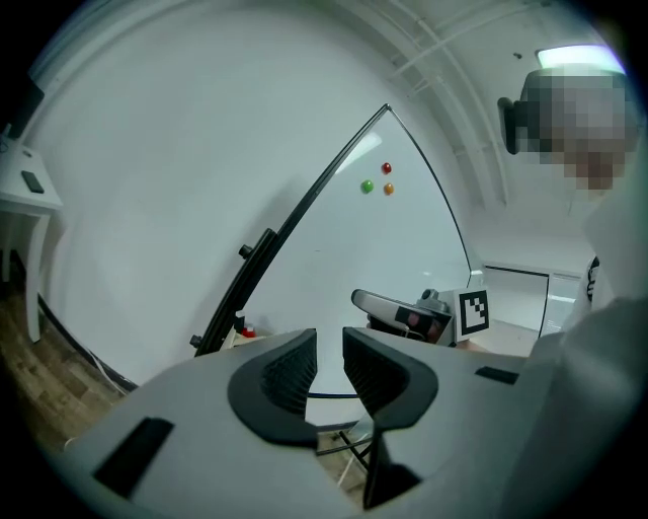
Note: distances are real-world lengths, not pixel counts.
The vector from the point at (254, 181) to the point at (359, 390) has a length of 31.8 centimeters.
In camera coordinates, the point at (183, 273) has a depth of 20.9 centimeters.
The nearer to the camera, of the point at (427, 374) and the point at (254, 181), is the point at (427, 374).
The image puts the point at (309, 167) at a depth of 28.3 centimeters.
